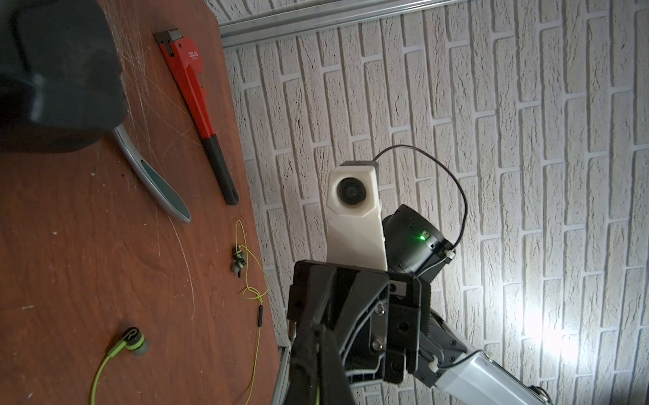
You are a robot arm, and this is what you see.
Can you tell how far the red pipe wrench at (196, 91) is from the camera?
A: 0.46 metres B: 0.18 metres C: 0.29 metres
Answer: C
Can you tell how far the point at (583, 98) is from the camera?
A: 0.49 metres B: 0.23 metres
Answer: A
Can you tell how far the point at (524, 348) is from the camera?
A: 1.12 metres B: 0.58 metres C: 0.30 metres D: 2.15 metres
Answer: B
